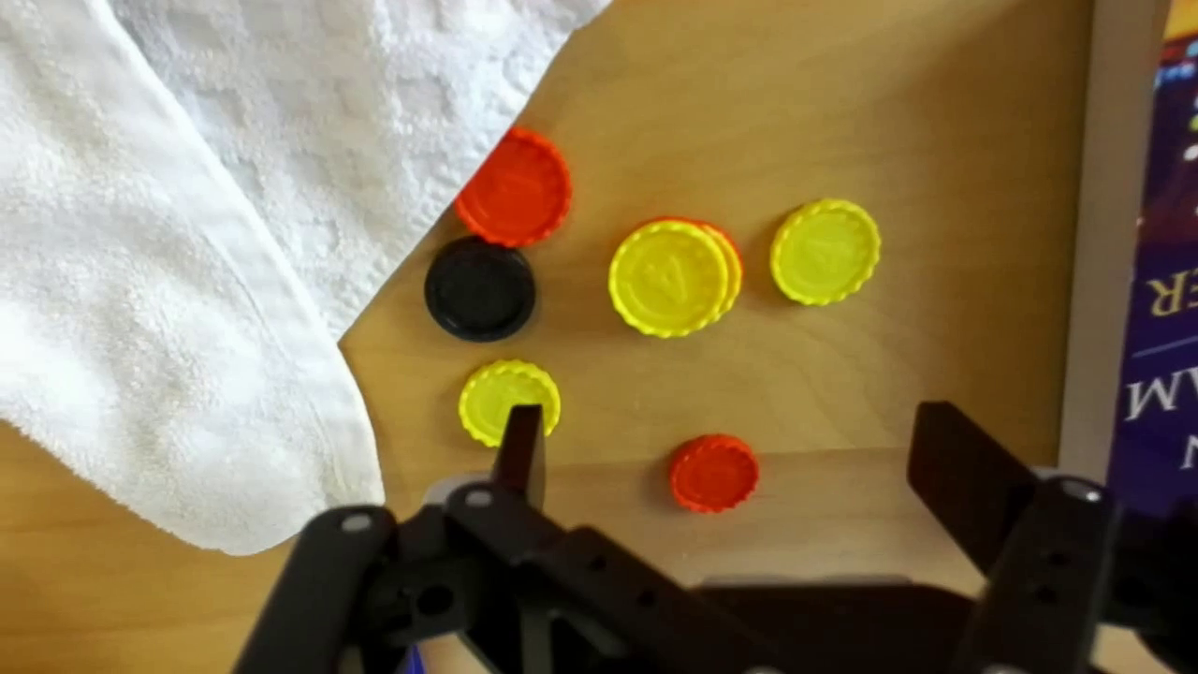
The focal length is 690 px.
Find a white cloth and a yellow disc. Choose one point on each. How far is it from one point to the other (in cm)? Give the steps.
White cloth: pixel (215, 242), depth: about 17.6 cm
Yellow disc: pixel (667, 278), depth: about 18.4 cm
Difference in the image plane: about 11.7 cm
Depth difference = 18.4 - 17.6 = 0.8 cm
Distance = sqrt(difference in the image plane^2 + depth difference^2) = sqrt(11.7^2 + 0.8^2) = 11.7 cm
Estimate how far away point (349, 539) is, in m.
0.103
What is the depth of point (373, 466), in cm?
21.5
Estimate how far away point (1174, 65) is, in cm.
15.6
